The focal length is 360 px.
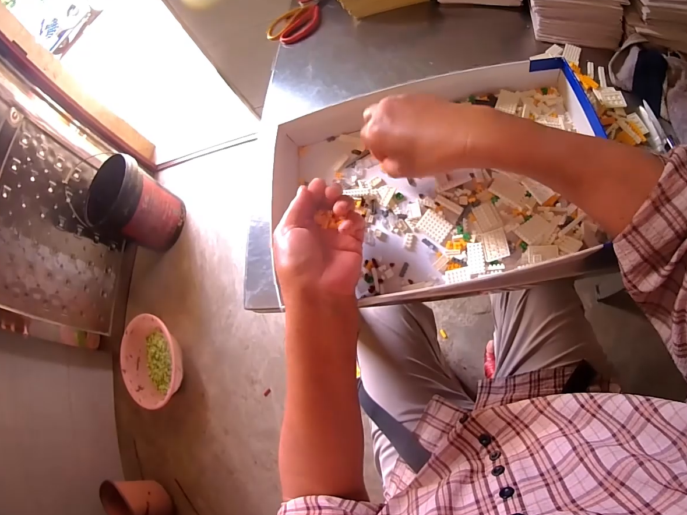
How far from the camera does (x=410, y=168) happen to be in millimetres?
303

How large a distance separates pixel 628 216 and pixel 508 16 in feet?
1.468

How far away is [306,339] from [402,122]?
19.5cm

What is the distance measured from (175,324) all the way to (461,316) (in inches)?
43.72

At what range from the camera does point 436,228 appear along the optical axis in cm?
36.4

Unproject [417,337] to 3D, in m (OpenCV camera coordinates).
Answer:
(0.115, 0.130, 0.558)

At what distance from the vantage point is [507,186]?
0.342 m

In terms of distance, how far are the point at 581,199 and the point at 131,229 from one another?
1.498 m

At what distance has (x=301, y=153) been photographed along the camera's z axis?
1.487 feet

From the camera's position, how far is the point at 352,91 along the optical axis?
1.516ft

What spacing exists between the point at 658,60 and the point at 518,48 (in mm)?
216

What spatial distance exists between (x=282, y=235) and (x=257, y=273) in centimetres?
13.7

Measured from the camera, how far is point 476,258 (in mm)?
336

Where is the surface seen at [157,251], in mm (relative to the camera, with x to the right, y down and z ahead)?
(-876, -4, 1517)

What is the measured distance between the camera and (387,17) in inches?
20.08

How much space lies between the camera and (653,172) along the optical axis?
0.651 ft

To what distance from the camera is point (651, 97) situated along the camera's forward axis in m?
0.297

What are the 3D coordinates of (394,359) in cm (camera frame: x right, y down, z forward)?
(7.3, 15.5, 52.5)
